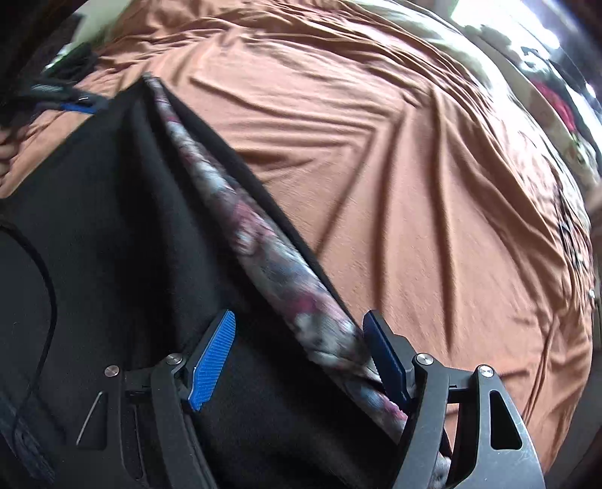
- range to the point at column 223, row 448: 8.5 cm
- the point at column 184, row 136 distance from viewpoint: 15.6 cm
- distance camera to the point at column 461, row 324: 15.2 cm
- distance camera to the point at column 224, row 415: 9.4 cm
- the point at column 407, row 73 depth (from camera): 27.2 cm
